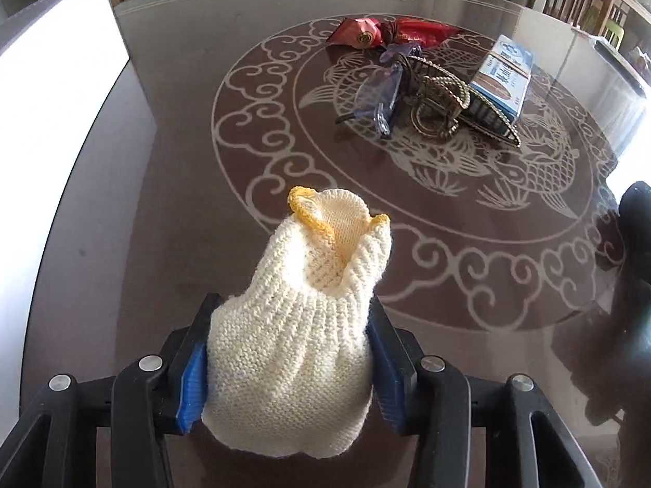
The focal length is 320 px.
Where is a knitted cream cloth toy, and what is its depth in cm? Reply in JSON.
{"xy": [288, 349], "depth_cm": 8.6}
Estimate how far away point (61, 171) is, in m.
0.177
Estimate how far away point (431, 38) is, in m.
0.226
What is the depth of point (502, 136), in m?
0.180
